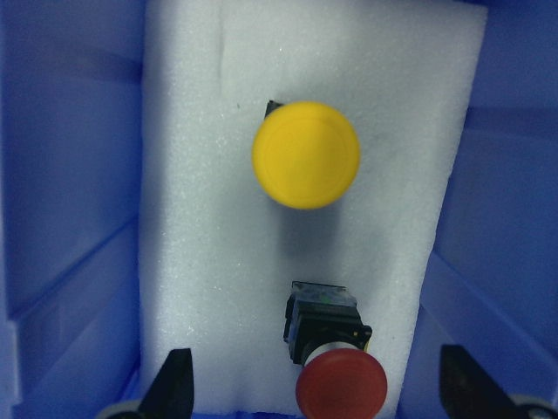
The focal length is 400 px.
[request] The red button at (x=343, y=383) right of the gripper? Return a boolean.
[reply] true
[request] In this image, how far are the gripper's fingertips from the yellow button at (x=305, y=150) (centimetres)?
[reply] 8 cm
